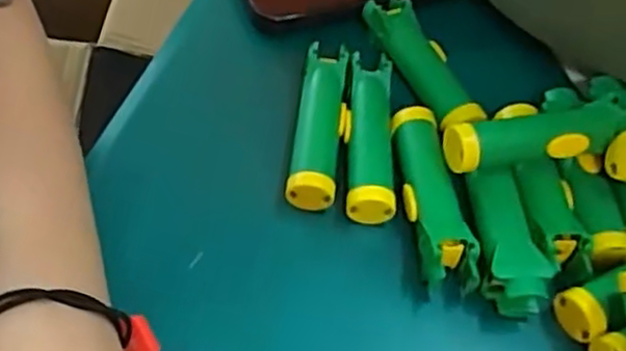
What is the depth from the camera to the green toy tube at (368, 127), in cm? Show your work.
Opposite edges: (382, 56), (376, 225)
Physical size across the line of sight ~ 7.2 cm
Apparent size = sqrt((382 - 376)**2 + (225 - 56)**2) = 169 px
Focal length ~ 750 px
Distance = focal length * physical size / apparent size = 750 * 7.2 / 169 = 32.0 cm
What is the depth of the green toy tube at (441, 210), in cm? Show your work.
Opposite edges: (415, 106), (465, 293)
Physical size across the line of sight ~ 7.8 cm
Apparent size = sqrt((465 - 415)**2 + (293 - 106)**2) = 194 px
Distance = focal length * physical size / apparent size = 750 * 7.8 / 194 = 30.2 cm
